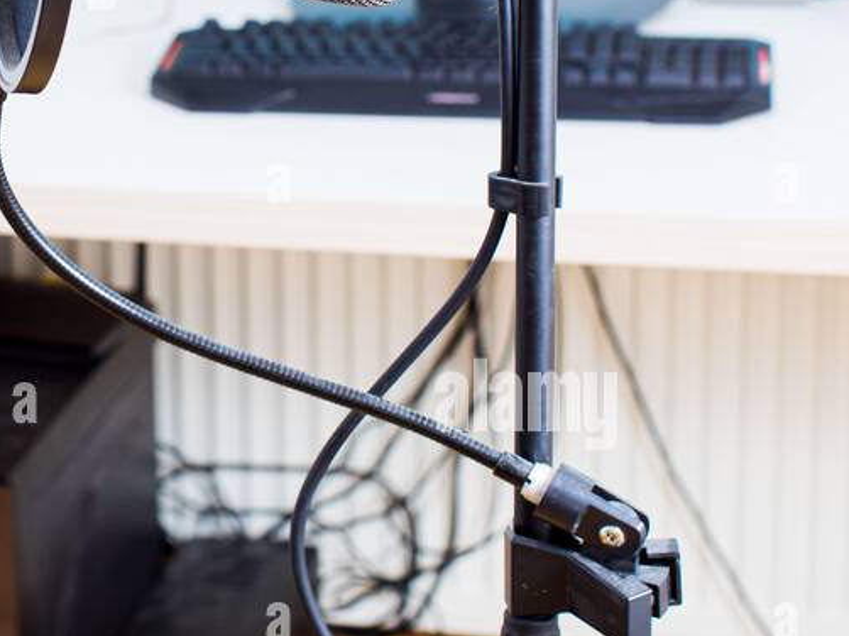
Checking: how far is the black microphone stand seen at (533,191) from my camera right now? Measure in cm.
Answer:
138.5 cm
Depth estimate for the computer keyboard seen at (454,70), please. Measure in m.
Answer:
2.253 m
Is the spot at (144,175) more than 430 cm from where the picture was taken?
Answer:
no
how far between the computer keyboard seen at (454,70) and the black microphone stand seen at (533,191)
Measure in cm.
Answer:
87.2 cm
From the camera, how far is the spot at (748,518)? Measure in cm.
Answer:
286.4 cm
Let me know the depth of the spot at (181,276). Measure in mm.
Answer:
2983 mm
